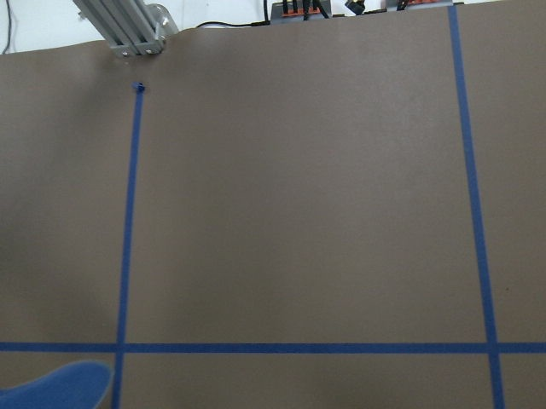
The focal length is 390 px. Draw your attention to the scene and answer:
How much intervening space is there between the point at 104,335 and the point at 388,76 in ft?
1.482

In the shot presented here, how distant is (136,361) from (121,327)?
0.136ft

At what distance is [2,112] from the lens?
0.545 metres

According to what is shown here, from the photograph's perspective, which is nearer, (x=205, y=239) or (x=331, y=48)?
(x=205, y=239)

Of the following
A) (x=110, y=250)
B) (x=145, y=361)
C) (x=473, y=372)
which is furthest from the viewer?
(x=110, y=250)

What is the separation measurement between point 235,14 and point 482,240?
1.675ft

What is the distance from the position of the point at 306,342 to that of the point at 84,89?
43.6cm

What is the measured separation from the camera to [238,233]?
456mm

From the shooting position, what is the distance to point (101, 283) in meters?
0.464

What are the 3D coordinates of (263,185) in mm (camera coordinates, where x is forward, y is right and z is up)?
(466, -13, 21)

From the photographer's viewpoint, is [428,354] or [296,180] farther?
[296,180]

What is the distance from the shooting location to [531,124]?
0.441 metres

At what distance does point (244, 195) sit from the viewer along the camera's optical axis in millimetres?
466

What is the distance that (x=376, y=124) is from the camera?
465mm

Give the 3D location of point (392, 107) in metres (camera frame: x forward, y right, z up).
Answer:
(0.468, 0.140, 0.113)

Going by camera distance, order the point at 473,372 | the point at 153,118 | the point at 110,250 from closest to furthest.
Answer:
the point at 473,372
the point at 110,250
the point at 153,118

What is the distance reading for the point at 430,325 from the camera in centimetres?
40.5

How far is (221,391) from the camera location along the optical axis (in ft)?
1.367

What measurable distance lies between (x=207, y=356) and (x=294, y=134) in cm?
27.3

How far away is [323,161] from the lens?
1.520 feet

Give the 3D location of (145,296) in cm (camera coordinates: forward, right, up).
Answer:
(45.3, -14.8, -10.8)

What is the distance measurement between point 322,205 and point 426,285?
0.457 ft

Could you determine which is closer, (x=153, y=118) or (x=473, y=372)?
(x=473, y=372)
